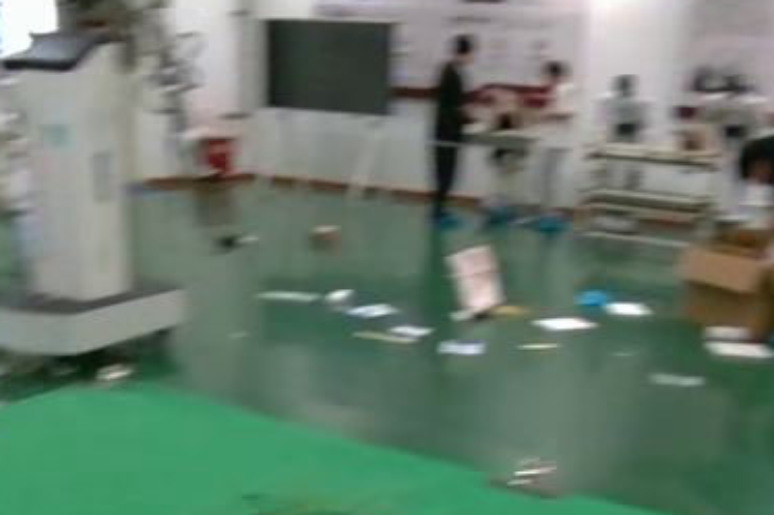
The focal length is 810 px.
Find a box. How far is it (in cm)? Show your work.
Position in the image: (733, 288)
Edges: (727, 326), (747, 252)
Size in the image = sqrt((747 - 727)**2 + (326 - 252)**2) = 77 px
True size ~ 39.4 cm
Distance from the camera = focal length * true size / size in the image = 810 * 39.4 / 77 = 414.5 cm
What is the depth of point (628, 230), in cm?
626.6
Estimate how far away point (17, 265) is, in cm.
443.5
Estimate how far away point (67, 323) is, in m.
2.890
